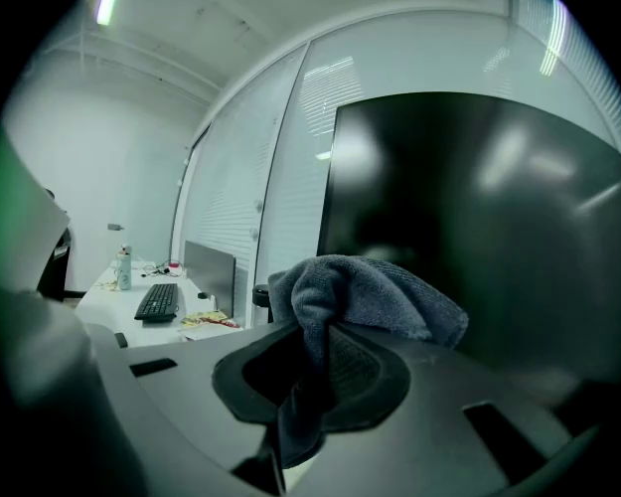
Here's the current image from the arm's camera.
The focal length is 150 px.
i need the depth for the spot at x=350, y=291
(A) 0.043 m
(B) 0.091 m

B

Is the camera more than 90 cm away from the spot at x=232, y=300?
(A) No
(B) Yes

A

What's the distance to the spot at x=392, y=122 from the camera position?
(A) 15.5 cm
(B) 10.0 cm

B

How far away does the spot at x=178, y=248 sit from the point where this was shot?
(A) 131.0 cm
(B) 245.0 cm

A

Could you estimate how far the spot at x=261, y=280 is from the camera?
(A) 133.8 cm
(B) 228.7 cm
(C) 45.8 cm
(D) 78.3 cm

C

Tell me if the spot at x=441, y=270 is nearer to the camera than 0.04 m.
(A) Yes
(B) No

B

